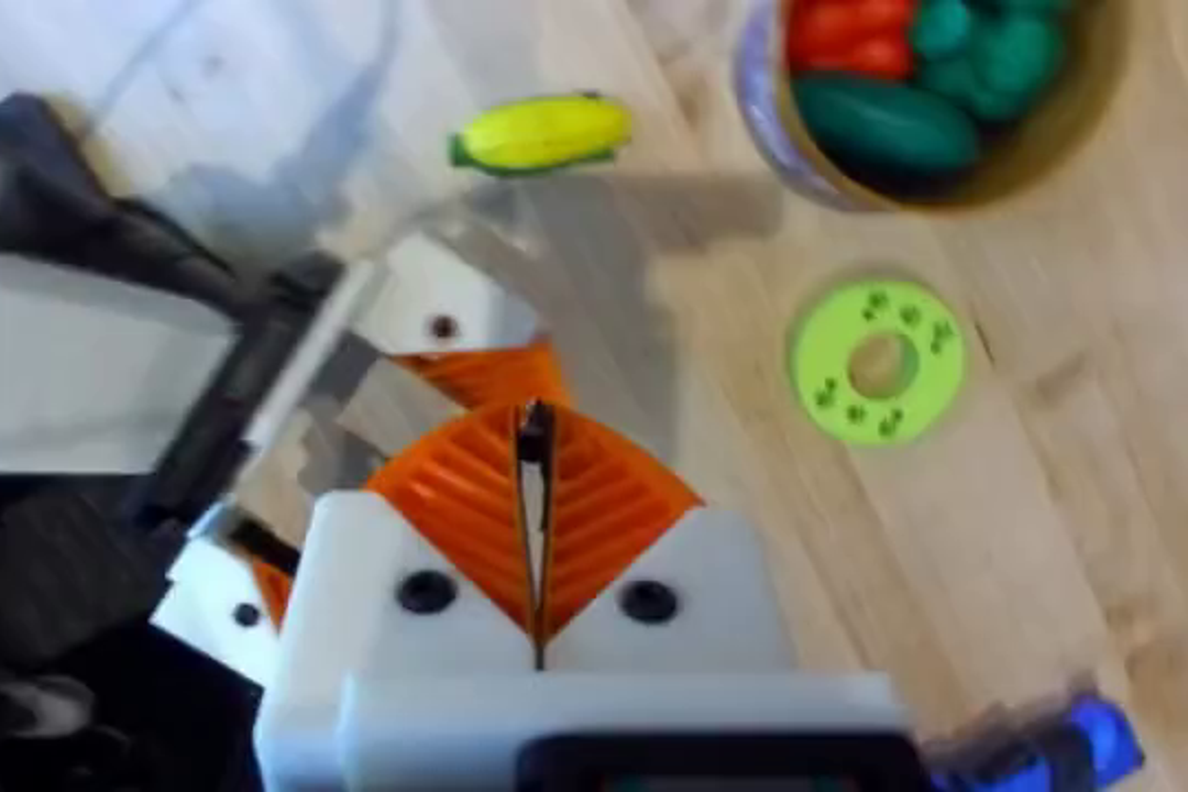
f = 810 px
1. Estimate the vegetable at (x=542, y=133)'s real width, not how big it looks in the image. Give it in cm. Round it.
4
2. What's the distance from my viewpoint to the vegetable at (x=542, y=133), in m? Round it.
0.39
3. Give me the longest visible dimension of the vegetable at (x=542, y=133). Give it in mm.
89
